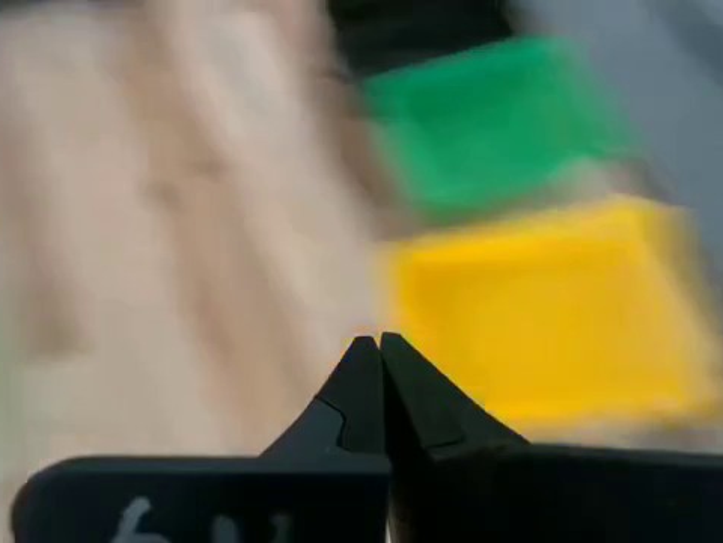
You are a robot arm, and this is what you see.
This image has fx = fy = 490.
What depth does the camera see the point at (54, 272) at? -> 40.0 centimetres.
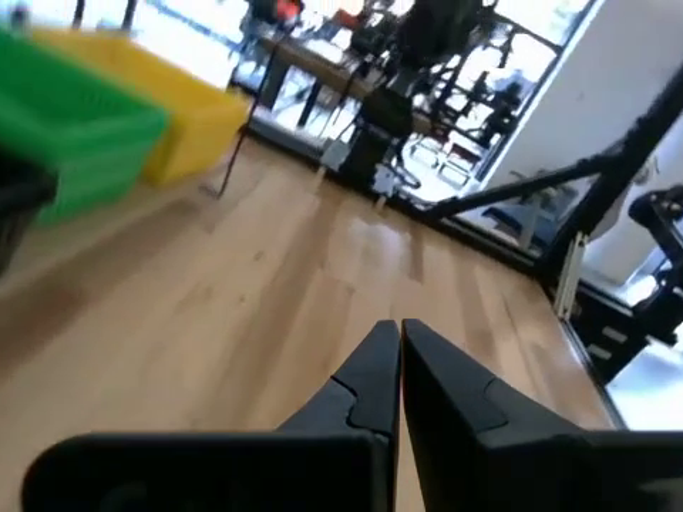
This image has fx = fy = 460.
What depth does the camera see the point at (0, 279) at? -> 23.8 centimetres.
